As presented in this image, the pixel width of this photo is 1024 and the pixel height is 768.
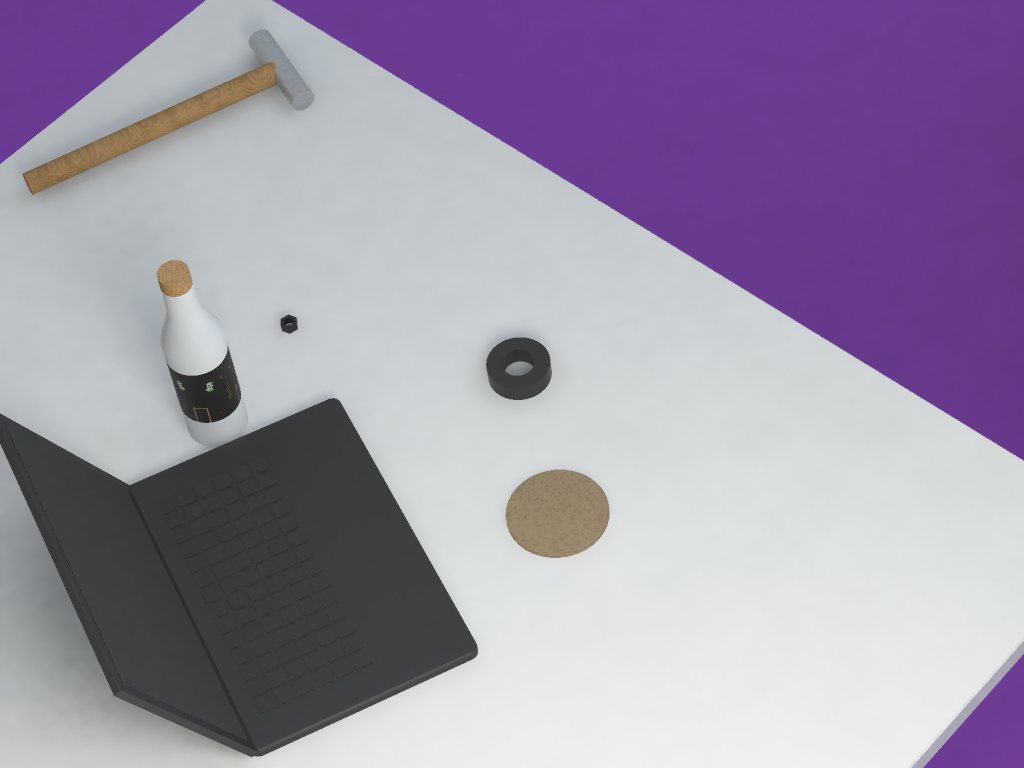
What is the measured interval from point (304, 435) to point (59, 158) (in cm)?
46.3

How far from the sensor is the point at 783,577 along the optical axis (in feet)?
7.968

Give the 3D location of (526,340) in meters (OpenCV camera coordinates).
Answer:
(0.014, -0.043, 2.598)

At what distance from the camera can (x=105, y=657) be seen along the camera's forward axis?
87.12 inches

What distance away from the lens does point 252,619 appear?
95.96 inches

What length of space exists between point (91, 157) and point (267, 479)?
0.474 metres

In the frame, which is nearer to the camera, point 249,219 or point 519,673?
point 519,673

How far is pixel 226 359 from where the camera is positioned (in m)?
2.501

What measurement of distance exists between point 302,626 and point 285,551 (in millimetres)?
87

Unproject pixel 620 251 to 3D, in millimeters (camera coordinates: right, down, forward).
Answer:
(110, -134, 2681)

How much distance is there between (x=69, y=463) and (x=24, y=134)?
1.669m

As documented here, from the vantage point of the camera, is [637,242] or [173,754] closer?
[173,754]

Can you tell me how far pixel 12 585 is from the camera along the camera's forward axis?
250.0cm

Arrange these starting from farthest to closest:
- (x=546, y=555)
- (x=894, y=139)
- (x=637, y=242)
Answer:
(x=894, y=139)
(x=637, y=242)
(x=546, y=555)

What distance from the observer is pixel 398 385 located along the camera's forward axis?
260.3 cm

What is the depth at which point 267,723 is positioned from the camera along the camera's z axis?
93.32 inches

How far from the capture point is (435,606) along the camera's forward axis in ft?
7.970
